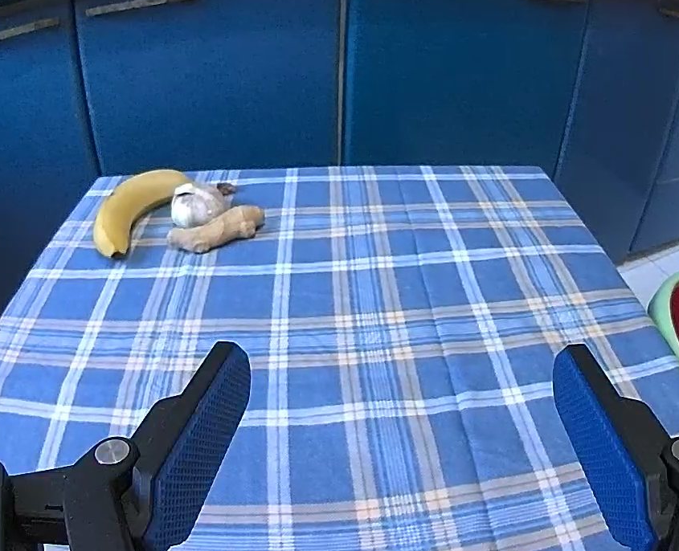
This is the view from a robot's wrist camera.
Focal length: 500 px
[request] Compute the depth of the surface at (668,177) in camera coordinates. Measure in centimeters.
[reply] It's roughly 109.1 cm from the lens.
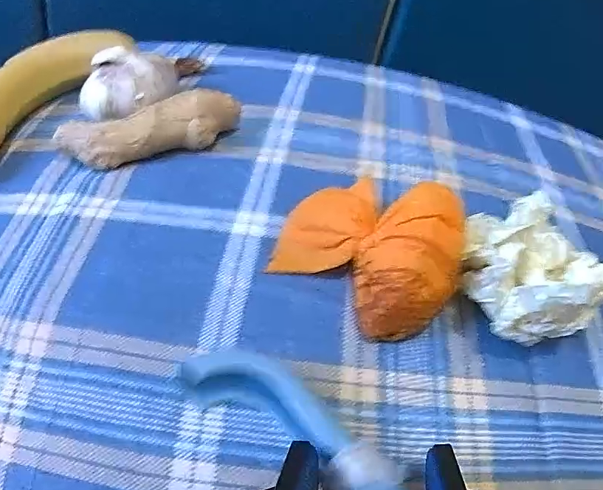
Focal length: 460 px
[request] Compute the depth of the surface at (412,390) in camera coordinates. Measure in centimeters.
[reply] It's roughly 14.1 cm from the lens.
